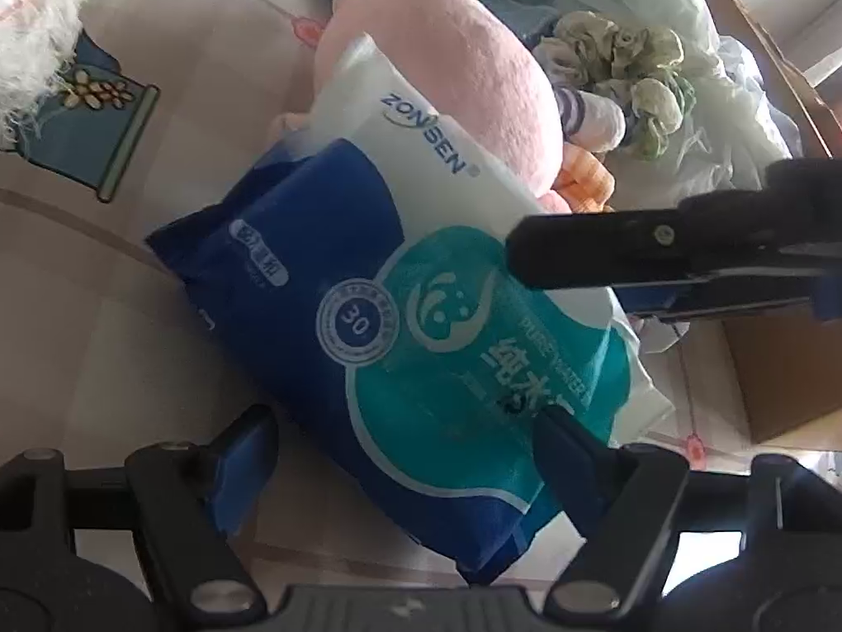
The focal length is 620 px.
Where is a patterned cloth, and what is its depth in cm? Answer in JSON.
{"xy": [30, 323], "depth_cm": 13.6}
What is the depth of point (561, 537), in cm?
22.1
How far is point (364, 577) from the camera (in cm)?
16.2
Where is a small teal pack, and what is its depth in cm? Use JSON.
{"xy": [347, 271], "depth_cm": 14.1}
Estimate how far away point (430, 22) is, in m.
0.187
